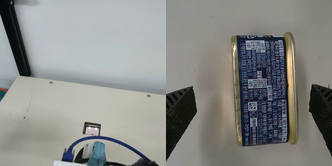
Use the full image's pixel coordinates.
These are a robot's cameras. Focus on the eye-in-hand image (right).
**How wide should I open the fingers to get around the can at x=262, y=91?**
4.9 centimetres.

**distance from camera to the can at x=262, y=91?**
14.0 centimetres.

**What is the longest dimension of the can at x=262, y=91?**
8.9 centimetres.

